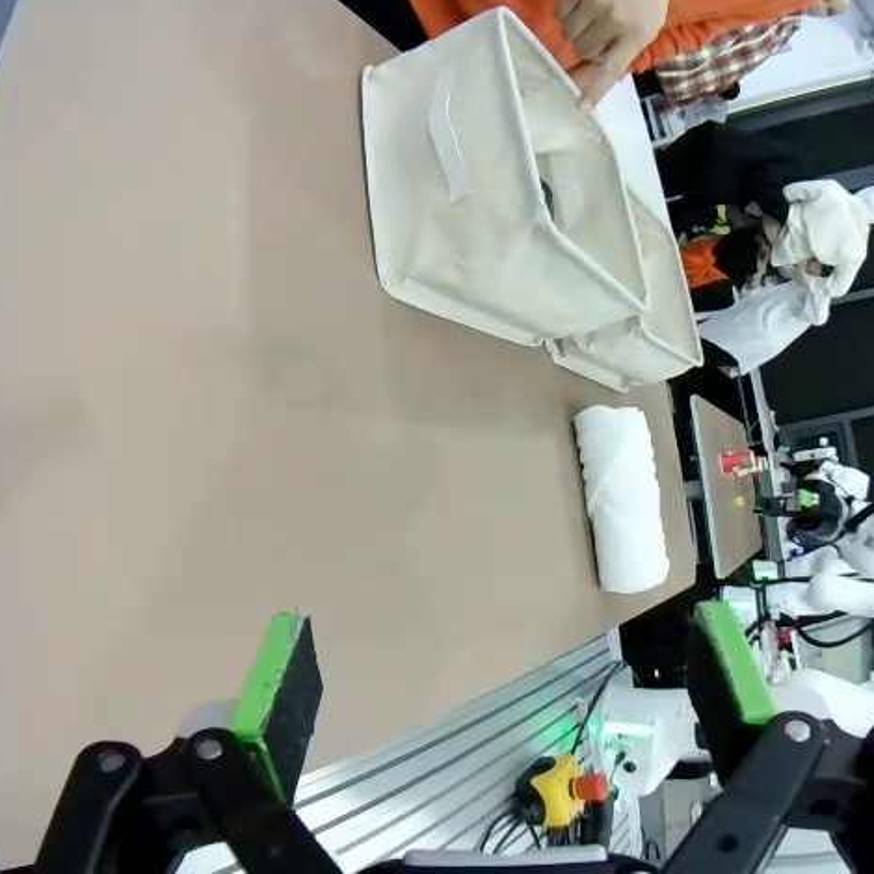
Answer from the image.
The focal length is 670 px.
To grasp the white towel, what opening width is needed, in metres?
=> 0.087 meters
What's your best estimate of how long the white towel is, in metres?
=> 0.209 meters
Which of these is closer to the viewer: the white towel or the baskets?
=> the baskets
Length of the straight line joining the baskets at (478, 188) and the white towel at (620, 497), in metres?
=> 0.399 meters
